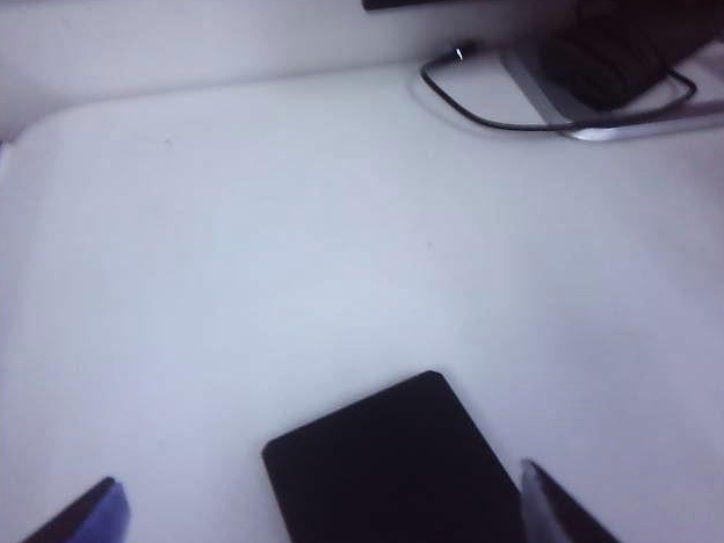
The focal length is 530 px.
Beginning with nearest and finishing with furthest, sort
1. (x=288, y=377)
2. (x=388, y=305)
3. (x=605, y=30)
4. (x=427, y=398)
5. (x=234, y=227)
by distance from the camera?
(x=427, y=398), (x=288, y=377), (x=388, y=305), (x=234, y=227), (x=605, y=30)

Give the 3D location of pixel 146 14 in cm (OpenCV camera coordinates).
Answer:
(-14.8, -17.7, 36.8)

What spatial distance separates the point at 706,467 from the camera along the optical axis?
0.678 ft

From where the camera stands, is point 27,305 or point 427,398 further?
point 27,305

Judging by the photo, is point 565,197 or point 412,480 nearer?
point 412,480

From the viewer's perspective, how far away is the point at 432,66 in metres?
0.418

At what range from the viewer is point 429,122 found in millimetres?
371

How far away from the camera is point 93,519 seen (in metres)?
0.084

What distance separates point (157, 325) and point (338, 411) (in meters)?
0.106

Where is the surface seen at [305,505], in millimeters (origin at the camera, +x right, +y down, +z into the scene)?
(-20, 85, 192)

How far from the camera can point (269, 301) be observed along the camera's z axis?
26.9cm

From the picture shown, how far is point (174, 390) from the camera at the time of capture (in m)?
0.236

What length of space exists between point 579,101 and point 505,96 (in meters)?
0.051

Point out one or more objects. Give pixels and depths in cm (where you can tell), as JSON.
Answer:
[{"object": "data cable", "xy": [512, 127]}, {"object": "drive", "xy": [390, 475], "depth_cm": 19.8}]

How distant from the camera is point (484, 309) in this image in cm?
26.1

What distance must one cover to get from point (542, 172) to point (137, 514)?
0.928 ft

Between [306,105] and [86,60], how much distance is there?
0.518 ft

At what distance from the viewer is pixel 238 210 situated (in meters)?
0.316
